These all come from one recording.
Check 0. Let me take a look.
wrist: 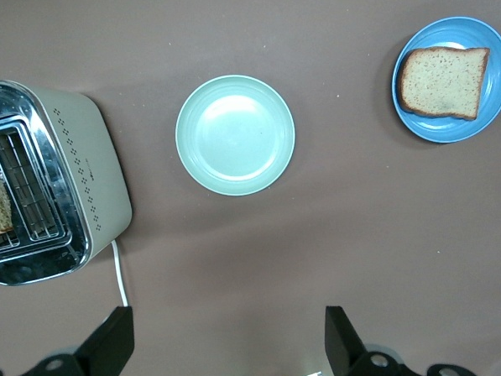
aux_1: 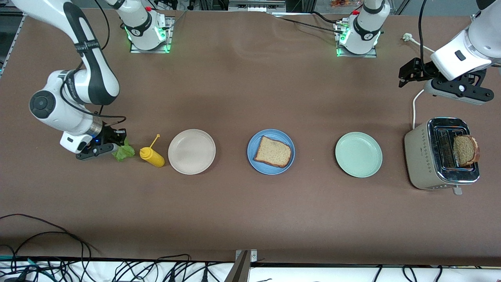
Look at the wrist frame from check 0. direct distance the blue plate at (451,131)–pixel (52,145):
610 mm.
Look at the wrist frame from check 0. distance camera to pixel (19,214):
399 mm.
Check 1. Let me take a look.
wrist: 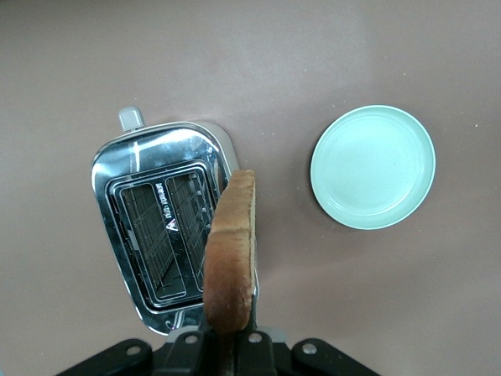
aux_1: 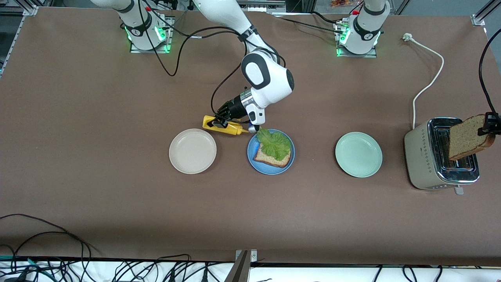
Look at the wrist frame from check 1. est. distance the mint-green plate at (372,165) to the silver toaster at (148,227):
364 mm.
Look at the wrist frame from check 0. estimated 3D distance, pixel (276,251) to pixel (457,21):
490 mm.
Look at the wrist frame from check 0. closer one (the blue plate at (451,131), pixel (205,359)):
The blue plate at (451,131).
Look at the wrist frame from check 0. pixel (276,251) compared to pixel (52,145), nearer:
Pixel (52,145).
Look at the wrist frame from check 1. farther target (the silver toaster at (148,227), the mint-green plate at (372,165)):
The mint-green plate.
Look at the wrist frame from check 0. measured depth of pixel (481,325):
643 mm.
